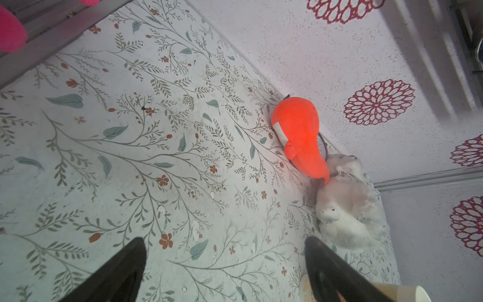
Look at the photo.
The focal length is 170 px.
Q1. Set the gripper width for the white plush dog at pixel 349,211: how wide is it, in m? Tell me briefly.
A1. The true width of the white plush dog at pixel 349,211 is 0.126 m.

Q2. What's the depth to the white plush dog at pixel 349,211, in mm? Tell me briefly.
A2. The white plush dog at pixel 349,211 appears at a camera distance of 369 mm.

